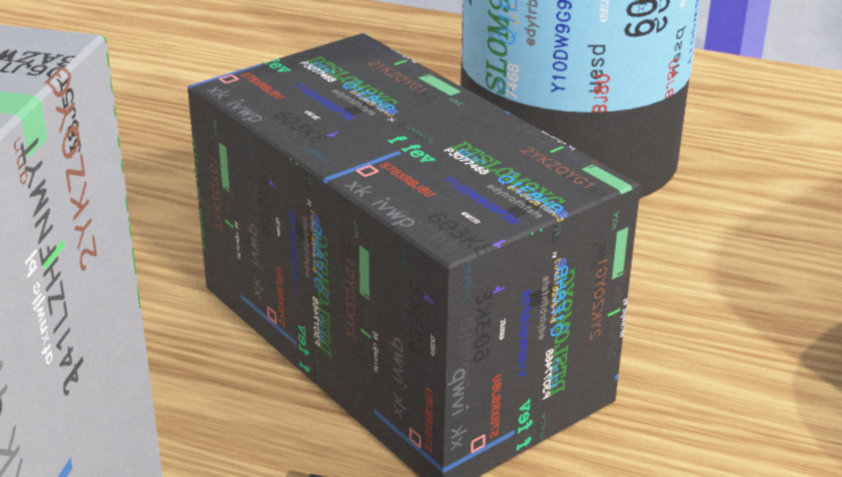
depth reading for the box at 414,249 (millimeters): 325
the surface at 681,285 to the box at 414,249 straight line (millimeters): 150
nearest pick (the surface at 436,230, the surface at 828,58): surface at 436,230
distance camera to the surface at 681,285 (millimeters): 444
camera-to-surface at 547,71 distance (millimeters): 459
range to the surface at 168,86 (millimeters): 569
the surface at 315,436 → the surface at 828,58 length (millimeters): 2095
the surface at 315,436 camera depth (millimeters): 377
